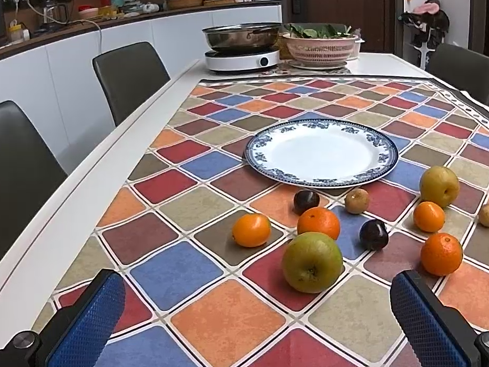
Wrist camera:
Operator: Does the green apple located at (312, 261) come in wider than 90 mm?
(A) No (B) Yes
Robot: A
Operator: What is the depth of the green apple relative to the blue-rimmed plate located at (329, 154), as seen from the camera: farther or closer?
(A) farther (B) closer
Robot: B
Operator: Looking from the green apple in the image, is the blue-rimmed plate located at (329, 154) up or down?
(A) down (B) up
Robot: B
